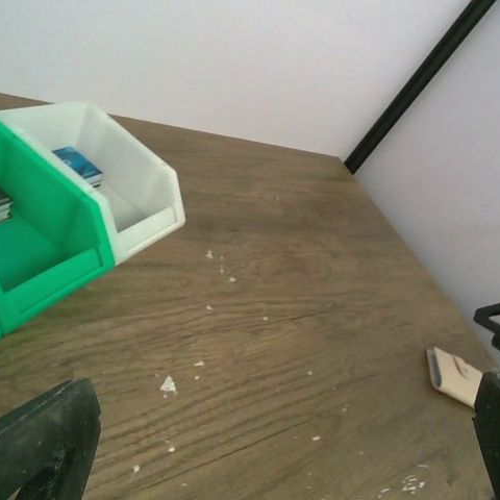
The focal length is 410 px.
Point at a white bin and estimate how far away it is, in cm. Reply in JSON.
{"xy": [138, 197], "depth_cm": 50.9}
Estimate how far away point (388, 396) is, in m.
0.536
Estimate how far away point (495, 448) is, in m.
0.086
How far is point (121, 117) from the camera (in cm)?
63.7
